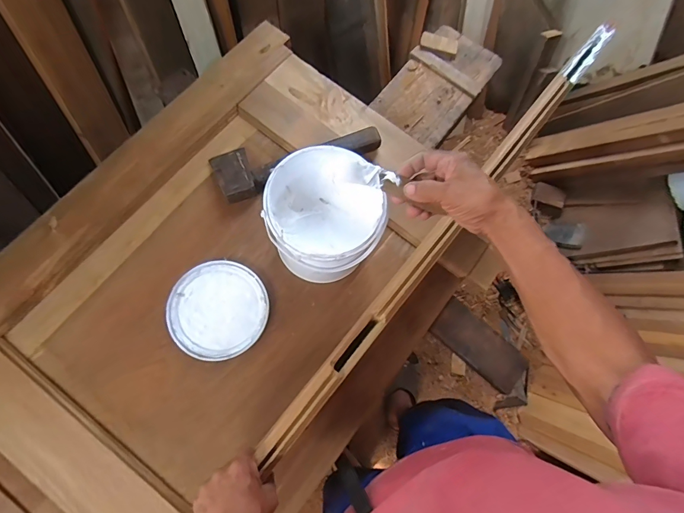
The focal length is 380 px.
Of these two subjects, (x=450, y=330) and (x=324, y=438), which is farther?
(x=450, y=330)

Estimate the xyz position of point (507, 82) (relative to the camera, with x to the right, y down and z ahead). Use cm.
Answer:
(60.6, -63.8, 140.5)

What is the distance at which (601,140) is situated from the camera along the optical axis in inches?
54.96

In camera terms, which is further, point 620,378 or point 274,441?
point 274,441

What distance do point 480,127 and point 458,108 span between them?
688 millimetres

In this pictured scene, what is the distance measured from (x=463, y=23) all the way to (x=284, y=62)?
0.69 metres

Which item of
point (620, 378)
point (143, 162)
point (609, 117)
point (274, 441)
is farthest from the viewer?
point (609, 117)

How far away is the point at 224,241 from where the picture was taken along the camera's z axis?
0.73 metres

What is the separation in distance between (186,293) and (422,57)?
0.76 metres

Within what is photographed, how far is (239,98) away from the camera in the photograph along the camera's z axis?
802 mm

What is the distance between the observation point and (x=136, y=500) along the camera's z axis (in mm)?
598

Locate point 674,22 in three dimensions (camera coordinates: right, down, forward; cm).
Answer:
(113.5, -79.9, 130.9)

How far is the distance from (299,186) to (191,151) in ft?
0.91

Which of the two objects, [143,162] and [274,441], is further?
[143,162]

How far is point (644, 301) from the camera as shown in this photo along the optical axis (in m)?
1.12

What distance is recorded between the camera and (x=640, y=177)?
1312 millimetres

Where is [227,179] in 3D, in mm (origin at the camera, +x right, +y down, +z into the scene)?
(-218, -148, 732)

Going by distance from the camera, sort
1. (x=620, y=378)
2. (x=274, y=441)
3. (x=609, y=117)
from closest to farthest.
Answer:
(x=620, y=378), (x=274, y=441), (x=609, y=117)

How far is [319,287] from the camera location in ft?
2.34

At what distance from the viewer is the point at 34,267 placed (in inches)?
26.83

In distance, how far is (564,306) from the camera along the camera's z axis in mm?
411

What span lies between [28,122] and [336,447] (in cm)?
92.9

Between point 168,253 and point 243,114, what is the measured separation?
325 millimetres
